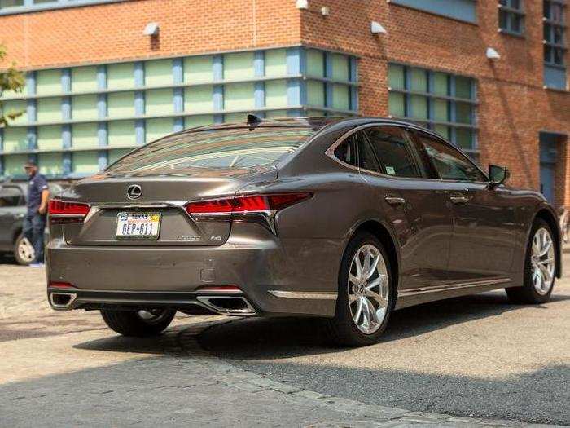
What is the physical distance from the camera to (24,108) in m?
24.8

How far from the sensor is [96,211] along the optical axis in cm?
734

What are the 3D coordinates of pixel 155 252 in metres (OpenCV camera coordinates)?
(-0.79, 0.23, 7.05)

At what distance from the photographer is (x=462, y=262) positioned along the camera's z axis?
8.91 m

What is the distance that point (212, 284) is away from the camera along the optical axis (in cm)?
693

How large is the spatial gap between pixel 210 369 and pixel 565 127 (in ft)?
86.2

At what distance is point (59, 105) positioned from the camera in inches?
963

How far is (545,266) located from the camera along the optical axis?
10328 millimetres

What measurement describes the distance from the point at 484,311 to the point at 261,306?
334 cm

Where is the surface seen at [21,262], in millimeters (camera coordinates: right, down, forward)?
(-4322, 788, 19062)

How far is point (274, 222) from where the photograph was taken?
6980 millimetres

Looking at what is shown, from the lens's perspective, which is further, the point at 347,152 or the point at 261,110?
the point at 261,110

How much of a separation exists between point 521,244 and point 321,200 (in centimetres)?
308

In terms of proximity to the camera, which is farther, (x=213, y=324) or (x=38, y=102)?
(x=38, y=102)

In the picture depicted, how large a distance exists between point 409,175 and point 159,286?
231cm

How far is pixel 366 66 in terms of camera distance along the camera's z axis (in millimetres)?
23609

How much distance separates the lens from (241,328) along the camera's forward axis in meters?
8.84

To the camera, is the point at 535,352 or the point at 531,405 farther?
the point at 535,352

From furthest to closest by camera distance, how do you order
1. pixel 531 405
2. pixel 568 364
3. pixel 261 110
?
pixel 261 110 > pixel 568 364 > pixel 531 405

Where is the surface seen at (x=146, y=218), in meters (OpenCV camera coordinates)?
(-0.85, 0.03, 7.15)

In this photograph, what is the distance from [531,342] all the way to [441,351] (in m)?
0.73

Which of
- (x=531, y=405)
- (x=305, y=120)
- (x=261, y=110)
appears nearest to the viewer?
(x=531, y=405)

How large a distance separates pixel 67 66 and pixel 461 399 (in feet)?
64.6
